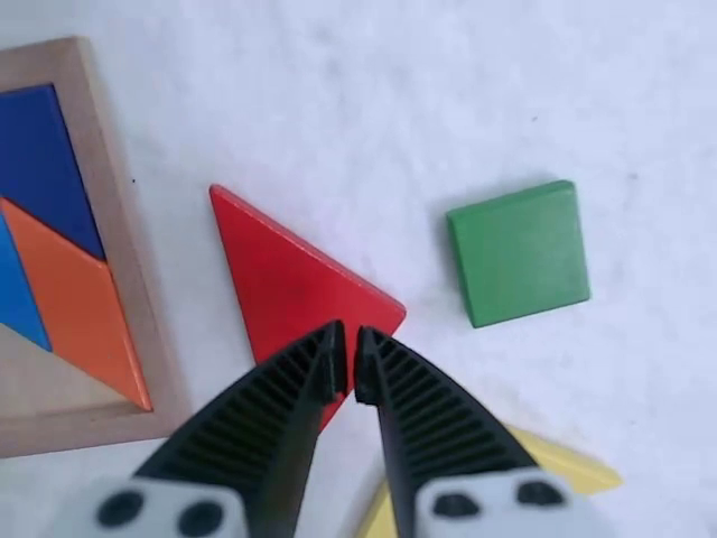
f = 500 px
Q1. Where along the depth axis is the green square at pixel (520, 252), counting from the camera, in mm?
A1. 144 millimeters

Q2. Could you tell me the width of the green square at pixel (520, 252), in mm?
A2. 36 millimeters

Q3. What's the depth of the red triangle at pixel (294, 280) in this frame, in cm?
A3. 14.9 centimeters

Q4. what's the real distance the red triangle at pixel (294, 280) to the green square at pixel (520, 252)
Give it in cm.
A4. 6.6 centimeters

